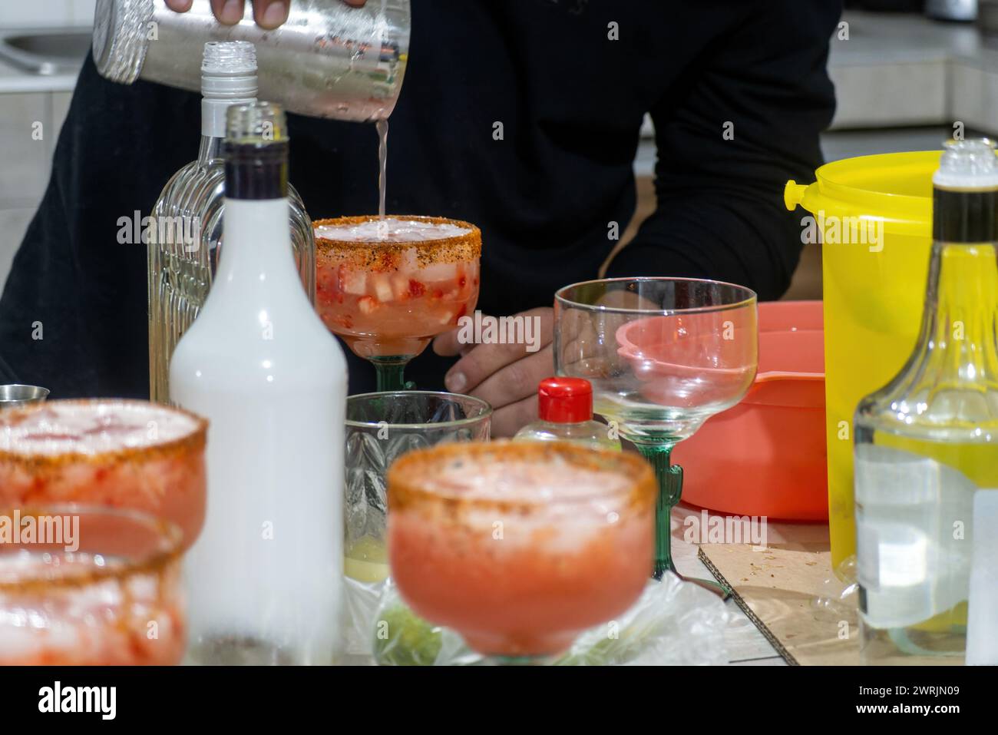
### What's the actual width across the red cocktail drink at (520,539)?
It's about 11.3 cm across.

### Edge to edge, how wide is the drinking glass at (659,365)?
Roughly 11.4 cm.

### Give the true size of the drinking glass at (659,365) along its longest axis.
Roughly 17.6 cm.

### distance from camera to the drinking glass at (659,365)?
Close to 109.5 cm.

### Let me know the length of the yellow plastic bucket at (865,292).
I'd say 23.1 cm.

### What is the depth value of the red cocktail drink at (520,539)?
About 80.7 cm.

